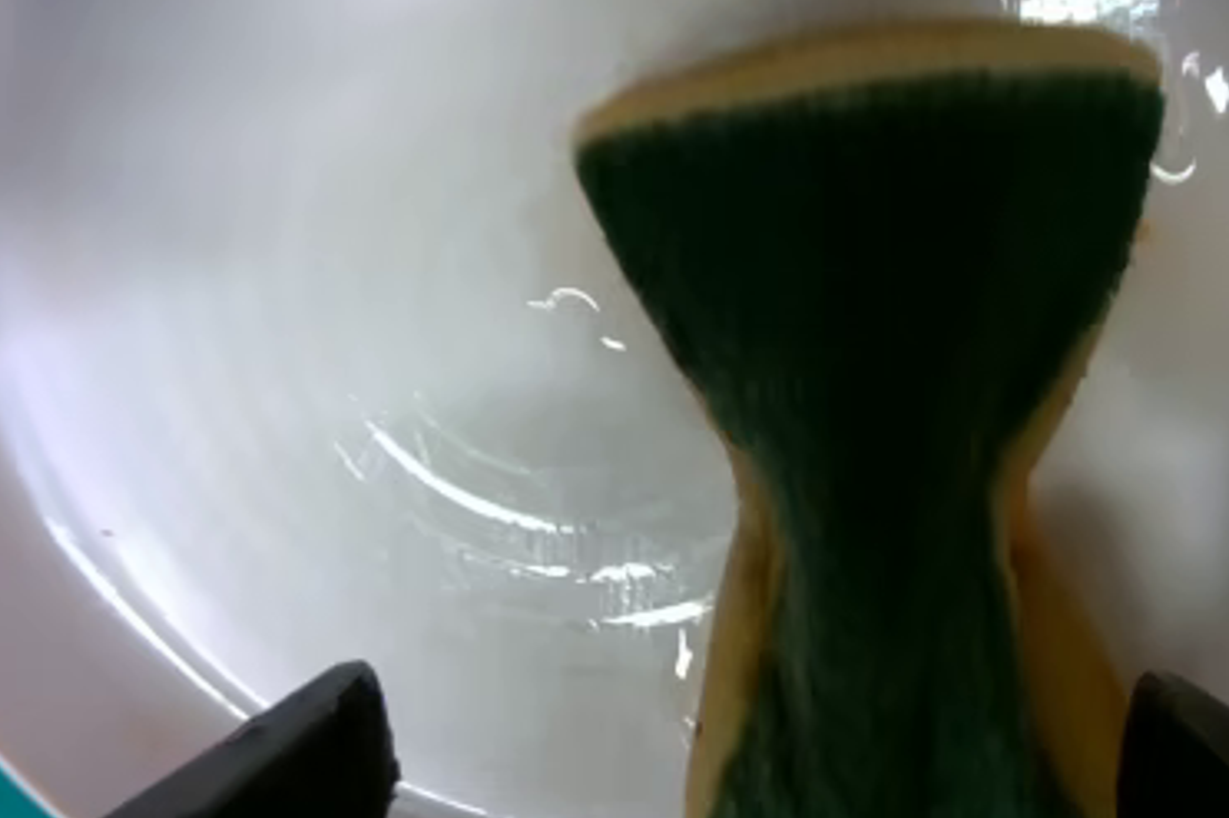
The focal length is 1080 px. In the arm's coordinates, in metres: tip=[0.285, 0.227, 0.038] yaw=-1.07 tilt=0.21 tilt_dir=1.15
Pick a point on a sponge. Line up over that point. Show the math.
Sponge: pixel (879, 471)
Going straight down, the gripper lands at: (791, 524)
Error right in the image ≈ 0.011 m
Error up in the image ≈ 0.019 m
Image right, in the arm's axes = (cos(yaw), sin(yaw)) = (cos(-1.07), sin(-1.07)) = (0.480, -0.877)
Image up, in the arm's axes = (-sin(yaw), cos(yaw)) = (0.877, 0.480)
Move = error right × image right + error up × image up = 0.011 × (0.480, -0.877) + 0.019 × (0.877, 0.480) = (0.022, -0.001) m
Goal = tip + move = (0.285, 0.227) + (0.022, -0.001) = (0.307, 0.226) m
Length of the move = √(0.022² + (-0.001)²) = 0.022 m
Lined up to begin with (within 0.02 m)? 0.022 ≥ 0.02, so no
